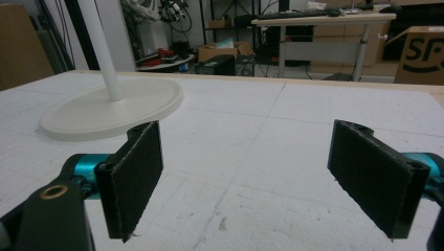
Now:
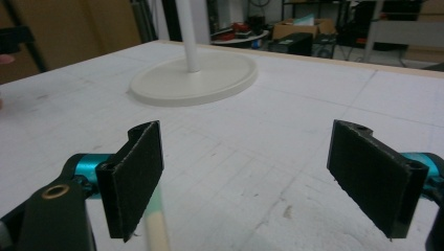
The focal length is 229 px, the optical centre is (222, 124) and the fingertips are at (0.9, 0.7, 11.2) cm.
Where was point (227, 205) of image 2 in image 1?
[163, 232]
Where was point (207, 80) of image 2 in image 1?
[132, 107]
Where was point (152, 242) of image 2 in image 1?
out of view
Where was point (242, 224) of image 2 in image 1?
[179, 248]
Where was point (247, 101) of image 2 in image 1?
[175, 124]
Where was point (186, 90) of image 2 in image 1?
[110, 120]
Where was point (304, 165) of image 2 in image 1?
[233, 176]
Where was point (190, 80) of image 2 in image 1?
[113, 109]
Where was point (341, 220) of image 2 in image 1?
[270, 219]
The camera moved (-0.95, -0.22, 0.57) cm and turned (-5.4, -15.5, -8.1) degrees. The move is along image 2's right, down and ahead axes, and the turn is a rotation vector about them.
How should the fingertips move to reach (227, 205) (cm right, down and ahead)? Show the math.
In image 1: (163, 232)
Lens distortion: small, but there's too little parallax to triangulate reliably
Estimated depth ≈ 16.2 cm
Right of the camera = (x - centre x) · depth / focal length = (227 - 222) · 16.2 / 229 = 0.4 cm
Down from the camera = (y - centre y) · depth / focal length = (205 - 124) · 16.2 / 229 = 5.7 cm
From the fingertips = (right, down, depth) - fingertips = (0.4, 5.7, 16.2) - (0.9, 0.7, 11.2) = (-0.5, 5.0, 5.0) cm
Is that point where the fingertips would close? no
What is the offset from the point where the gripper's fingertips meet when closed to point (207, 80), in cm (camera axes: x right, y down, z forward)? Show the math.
In image 1: (132, 107)
Lens distortion: small
With the camera's turn undone = (132, 107) rotated by (5.4, 15.5, 8.1) degrees = (202, 79)
Shift in x = 202 - 207 = -5 px, too small to triangulate
Estimated depth ≈ 33.9 cm
Right of the camera ≈ -2.1 cm
Down from the camera ≈ -6.7 cm
From the fingertips = (right, down, depth) - fingertips = (-2.1, -6.7, 33.9) - (0.9, 0.7, 11.2) = (-3.0, -7.4, 22.7) cm
Is that point where the fingertips would close? no
